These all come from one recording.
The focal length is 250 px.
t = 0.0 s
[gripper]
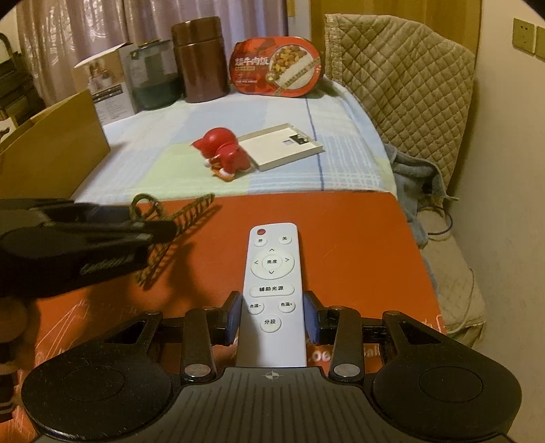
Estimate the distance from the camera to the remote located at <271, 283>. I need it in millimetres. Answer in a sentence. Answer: I'd estimate 149 mm.
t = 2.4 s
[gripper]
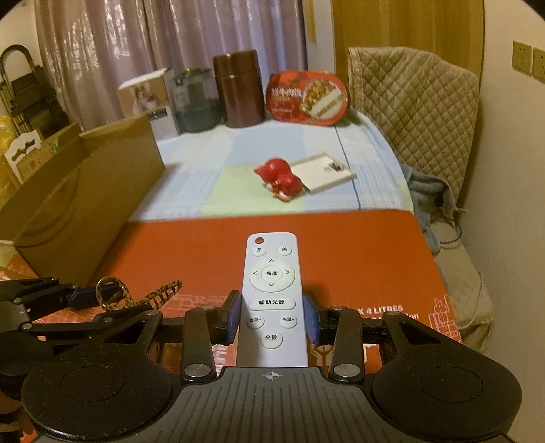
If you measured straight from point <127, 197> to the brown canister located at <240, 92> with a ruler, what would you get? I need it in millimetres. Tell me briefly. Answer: About 362 mm, straight-line.
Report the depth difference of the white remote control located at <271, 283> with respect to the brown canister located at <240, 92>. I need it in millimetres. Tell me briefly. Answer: About -386 mm.
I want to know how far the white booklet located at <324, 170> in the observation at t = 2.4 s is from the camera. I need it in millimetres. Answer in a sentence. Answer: The white booklet located at <324, 170> in the observation at t = 2.4 s sits about 407 mm away.
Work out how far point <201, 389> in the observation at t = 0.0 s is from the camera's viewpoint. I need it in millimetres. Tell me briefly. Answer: 50 mm or so.
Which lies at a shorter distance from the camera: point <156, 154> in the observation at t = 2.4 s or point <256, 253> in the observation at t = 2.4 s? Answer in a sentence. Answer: I'd say point <256, 253> in the observation at t = 2.4 s.
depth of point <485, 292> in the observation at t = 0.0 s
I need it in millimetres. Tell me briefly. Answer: Roughly 542 mm from the viewpoint.
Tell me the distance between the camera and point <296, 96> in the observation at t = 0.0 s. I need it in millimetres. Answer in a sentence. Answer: Point <296, 96> in the observation at t = 0.0 s sits about 456 mm away.
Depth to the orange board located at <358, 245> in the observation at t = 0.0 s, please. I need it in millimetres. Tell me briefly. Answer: 204 mm, roughly.
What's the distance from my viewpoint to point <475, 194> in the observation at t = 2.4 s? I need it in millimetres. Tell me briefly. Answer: 661 mm, roughly.
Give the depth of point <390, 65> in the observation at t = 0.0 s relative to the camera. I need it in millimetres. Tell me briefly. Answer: Depth: 440 mm.
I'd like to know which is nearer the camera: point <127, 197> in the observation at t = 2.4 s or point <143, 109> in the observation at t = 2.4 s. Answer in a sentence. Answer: It's point <127, 197> in the observation at t = 2.4 s.
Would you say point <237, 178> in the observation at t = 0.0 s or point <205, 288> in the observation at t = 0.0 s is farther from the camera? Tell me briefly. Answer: Point <237, 178> in the observation at t = 0.0 s.
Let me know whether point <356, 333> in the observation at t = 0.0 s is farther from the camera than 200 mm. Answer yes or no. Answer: No.
